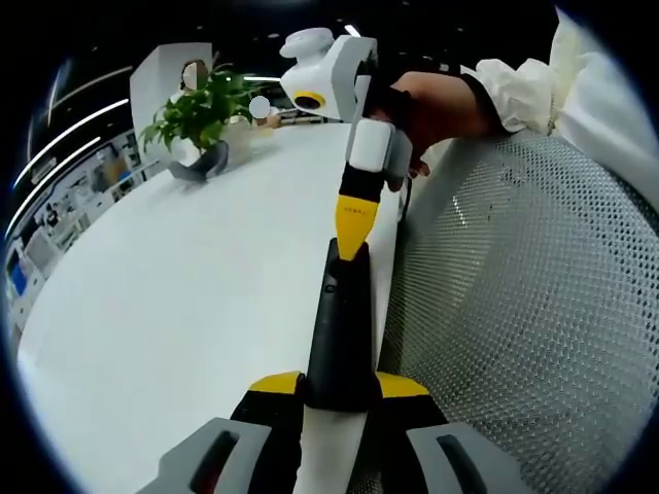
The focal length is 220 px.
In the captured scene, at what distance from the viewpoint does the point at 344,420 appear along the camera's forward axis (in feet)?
0.34

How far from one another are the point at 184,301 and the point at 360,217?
180 mm

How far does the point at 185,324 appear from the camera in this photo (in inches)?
5.95

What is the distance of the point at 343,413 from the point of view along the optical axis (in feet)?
0.35

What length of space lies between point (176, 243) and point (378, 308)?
282 millimetres

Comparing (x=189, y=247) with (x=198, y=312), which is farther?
(x=189, y=247)

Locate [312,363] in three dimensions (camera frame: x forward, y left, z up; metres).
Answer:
(0.116, 0.016, -0.057)

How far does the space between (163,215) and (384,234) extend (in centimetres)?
42.2

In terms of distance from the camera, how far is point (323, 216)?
0.27 meters

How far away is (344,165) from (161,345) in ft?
1.46

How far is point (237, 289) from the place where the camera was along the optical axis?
0.18 m

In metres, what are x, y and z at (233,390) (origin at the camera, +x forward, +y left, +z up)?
(0.115, 0.072, -0.083)

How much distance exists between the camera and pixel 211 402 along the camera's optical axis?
0.11 metres

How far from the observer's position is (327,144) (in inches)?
23.98

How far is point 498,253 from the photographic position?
4.23 inches

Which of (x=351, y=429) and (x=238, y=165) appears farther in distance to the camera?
(x=238, y=165)

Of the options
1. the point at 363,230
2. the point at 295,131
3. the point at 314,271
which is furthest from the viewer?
the point at 295,131
